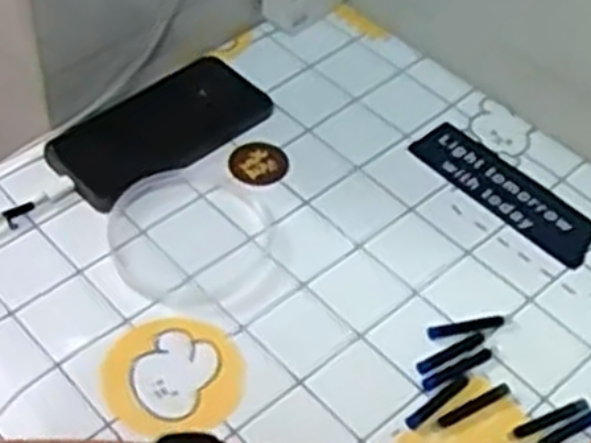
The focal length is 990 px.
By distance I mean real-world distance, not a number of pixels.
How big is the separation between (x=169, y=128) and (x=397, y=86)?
17.4cm

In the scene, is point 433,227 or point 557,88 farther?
point 557,88

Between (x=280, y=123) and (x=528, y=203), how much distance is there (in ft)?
0.58

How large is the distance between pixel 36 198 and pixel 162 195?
0.267ft

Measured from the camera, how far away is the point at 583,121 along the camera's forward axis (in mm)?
717

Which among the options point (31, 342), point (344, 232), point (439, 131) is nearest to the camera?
point (31, 342)

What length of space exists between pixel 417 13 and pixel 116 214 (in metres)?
0.30

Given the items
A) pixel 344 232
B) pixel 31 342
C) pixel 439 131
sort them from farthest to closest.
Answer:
1. pixel 439 131
2. pixel 344 232
3. pixel 31 342

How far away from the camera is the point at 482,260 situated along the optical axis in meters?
0.64

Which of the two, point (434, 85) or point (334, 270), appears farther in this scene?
point (434, 85)

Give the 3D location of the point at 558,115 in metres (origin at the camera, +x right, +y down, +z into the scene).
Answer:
(0.189, -0.077, 0.729)

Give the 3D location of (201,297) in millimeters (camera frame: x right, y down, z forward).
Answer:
(-57, 45, 592)

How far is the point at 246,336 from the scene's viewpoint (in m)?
0.58

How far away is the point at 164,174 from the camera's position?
0.65 metres

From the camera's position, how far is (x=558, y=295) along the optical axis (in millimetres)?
619

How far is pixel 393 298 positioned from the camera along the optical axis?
1.988 ft

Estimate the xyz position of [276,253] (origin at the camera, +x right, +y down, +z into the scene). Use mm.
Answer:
(-12, 20, 620)

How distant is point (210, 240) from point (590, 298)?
236 mm

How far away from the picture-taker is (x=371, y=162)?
68.3cm

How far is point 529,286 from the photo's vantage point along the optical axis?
0.62m

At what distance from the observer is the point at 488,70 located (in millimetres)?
757

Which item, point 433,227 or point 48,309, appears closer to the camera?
point 48,309

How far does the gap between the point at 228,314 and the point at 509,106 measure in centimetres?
29.0
